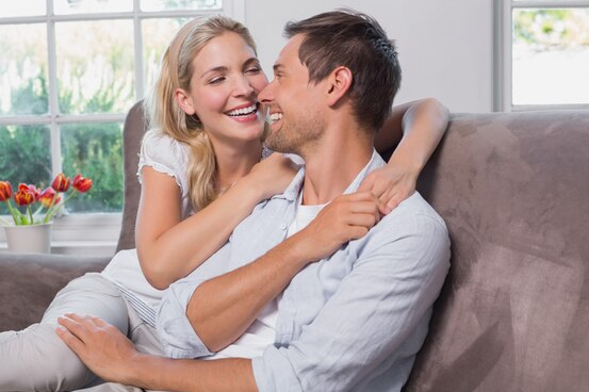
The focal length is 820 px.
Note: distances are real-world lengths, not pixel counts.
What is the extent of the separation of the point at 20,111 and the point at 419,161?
8.46 feet

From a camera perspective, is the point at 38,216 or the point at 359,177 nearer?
the point at 359,177

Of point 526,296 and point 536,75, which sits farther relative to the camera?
point 536,75

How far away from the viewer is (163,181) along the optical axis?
2021mm

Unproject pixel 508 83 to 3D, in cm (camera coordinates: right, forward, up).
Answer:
(90, 346, 47)

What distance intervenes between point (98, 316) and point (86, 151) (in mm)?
1858

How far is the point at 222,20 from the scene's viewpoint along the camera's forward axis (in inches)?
82.8

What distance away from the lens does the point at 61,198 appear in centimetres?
360

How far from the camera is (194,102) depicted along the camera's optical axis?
83.4 inches

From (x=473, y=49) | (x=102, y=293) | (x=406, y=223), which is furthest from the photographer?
(x=473, y=49)

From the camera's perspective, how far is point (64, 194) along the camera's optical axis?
3645 mm

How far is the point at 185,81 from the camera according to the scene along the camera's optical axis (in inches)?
83.8

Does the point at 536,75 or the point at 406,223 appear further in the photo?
the point at 536,75

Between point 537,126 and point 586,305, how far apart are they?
0.36 m

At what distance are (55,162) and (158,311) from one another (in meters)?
1.97

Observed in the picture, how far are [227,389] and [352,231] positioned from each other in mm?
362

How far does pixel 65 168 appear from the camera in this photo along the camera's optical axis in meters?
3.67

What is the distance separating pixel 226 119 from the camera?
2.02 m

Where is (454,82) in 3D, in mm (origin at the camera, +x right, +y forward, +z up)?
(637, 3285, 452)

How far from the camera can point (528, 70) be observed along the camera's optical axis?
12.1 ft

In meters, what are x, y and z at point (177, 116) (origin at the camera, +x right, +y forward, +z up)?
(-0.31, 2.18, 0.21)

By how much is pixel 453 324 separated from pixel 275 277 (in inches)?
13.6

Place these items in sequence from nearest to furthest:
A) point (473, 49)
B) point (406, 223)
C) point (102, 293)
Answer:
1. point (406, 223)
2. point (102, 293)
3. point (473, 49)
